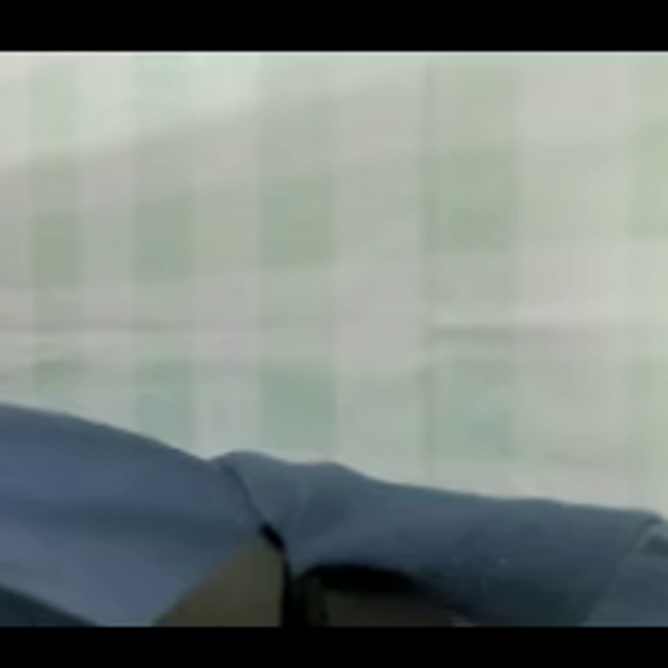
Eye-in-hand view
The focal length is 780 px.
distance from camera to the point at (x=508, y=378)?
A) 65.7 centimetres
B) 30.3 centimetres
-> B
Give the depth of the point at (x=149, y=371) relative to the camera.
A) 9.3 centimetres
B) 39.2 centimetres
C) 19.1 centimetres
-> B
How far is the point at (x=364, y=238) to the point at (x=159, y=172)?
A) 11.7 centimetres
B) 17.7 centimetres
C) 7.7 centimetres
D) 26.9 centimetres
-> A
What depth does the camera see the point at (x=412, y=186) at?
A) 31.8 centimetres
B) 91.4 centimetres
C) 53.9 centimetres
D) 154.9 centimetres
-> A
What distance separates the point at (x=484, y=275) from the camera?
A) 43.7 centimetres
B) 62.5 centimetres
C) 30.5 centimetres
-> C
I need to know: is the point at (x=604, y=310) nearer the camera than the point at (x=159, y=172) is?
A) Yes
B) No
-> A
Give me the range from the camera to the point at (x=364, y=238).
A) 93.5 centimetres
B) 157.7 centimetres
C) 55.4 centimetres
D) 32.9 centimetres
-> D
how far apart the point at (x=508, y=378) and the point at (x=484, y=275)
A) 4.0 centimetres
B) 1.9 centimetres
C) 1.3 centimetres
D) 2.7 centimetres
-> A
